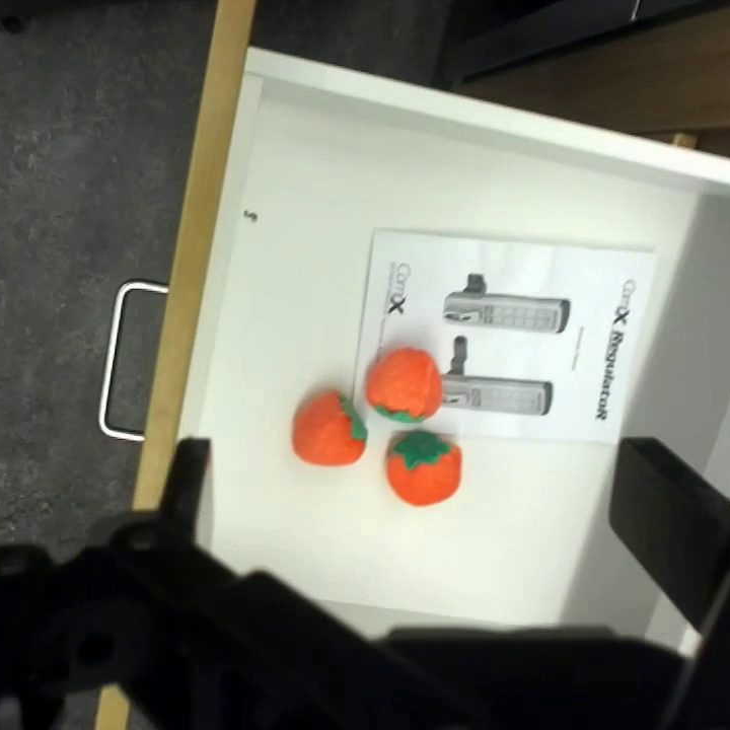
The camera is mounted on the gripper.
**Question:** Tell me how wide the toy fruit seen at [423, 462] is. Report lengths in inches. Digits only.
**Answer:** 2.0

